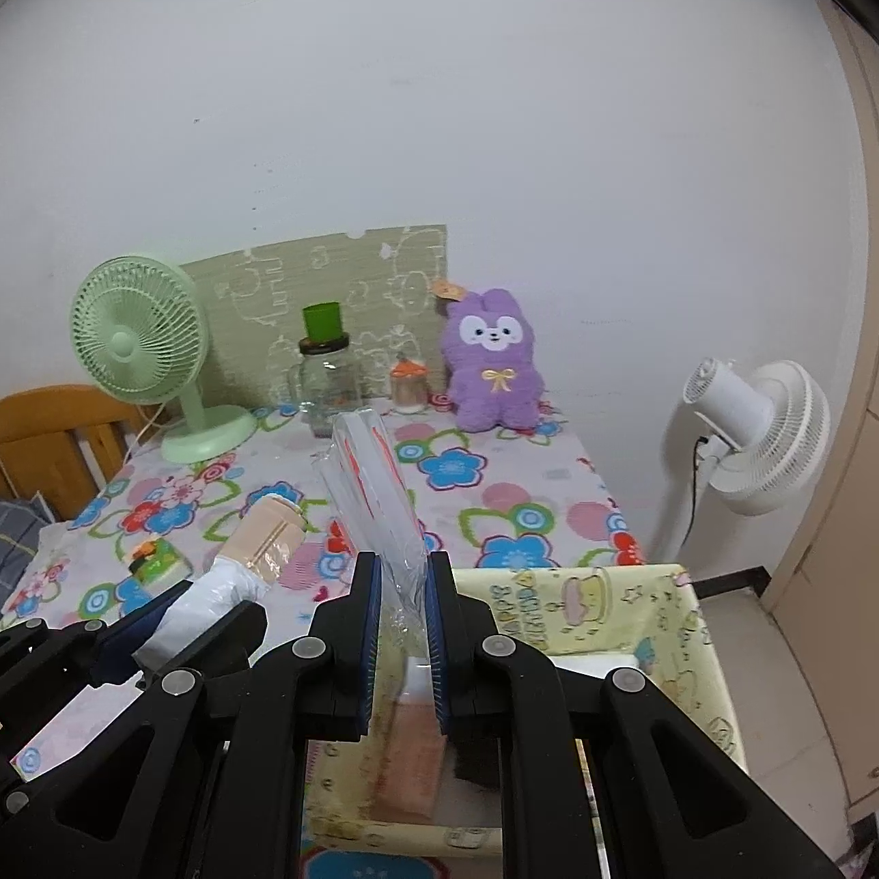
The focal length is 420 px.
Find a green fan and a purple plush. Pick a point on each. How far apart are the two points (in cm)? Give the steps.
Green fan: at (139, 335), depth ≈ 43.9 cm
Purple plush: at (496, 384), depth ≈ 55.5 cm
Gap across the image ≈ 46.1 cm
Depth gap = 55.5 - 43.9 = 11.6 cm
Distance = sqrt(gap across the image^2 + depth gap^2) = sqrt(46.1^2 + 11.6^2) = 47.5 cm
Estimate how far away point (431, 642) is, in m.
0.090
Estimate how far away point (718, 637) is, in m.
0.907
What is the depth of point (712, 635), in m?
0.919
